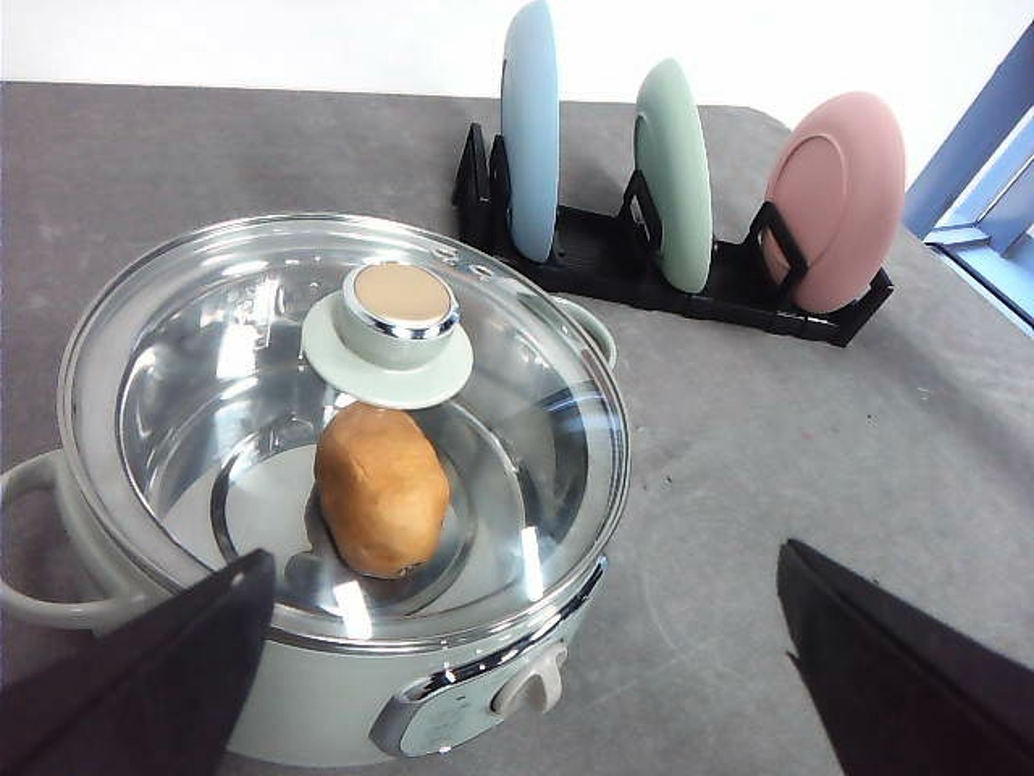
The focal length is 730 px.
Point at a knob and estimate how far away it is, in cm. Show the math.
Location: (399, 309)
Edges: (302, 335), (466, 335)
Span in the image = 466 - 302 = 164 px
Real span: about 6.7 cm
Distance = focal length * real span / span in the image = 730 * 6.7 / 164 = 29.8 cm
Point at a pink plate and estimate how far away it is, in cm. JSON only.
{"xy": [832, 194], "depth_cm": 65.5}
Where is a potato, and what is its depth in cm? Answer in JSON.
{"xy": [382, 489], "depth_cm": 33.9}
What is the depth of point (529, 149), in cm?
53.8
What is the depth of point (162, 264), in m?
0.34
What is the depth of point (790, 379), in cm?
68.7
